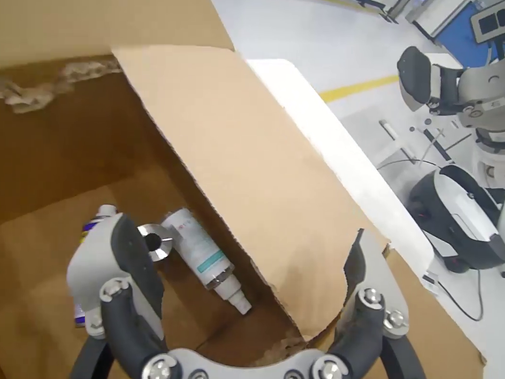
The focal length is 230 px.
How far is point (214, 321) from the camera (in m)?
0.261
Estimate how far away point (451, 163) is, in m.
2.186
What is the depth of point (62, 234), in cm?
23.2
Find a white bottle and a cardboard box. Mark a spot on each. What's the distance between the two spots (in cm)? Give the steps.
White bottle: at (193, 243), depth ~ 24.5 cm
Cardboard box: at (200, 136), depth ~ 15.3 cm
Difference across the image ~ 8.6 cm
Depth difference = 24.5 - 15.3 = 9.2 cm
Total distance = sqrt(difference across the image**2 + depth difference**2) = sqrt(8.6**2 + 9.2**2) = 12.6 cm
